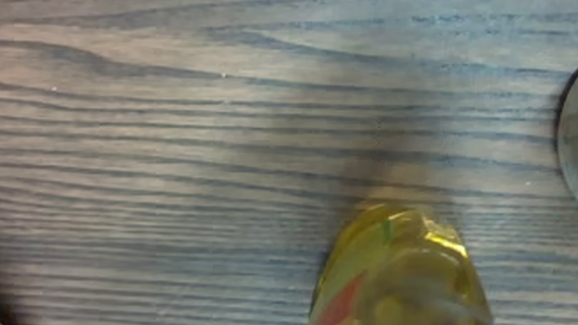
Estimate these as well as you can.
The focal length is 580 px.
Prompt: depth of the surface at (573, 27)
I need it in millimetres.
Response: around 177 millimetres

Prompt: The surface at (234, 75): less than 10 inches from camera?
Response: yes

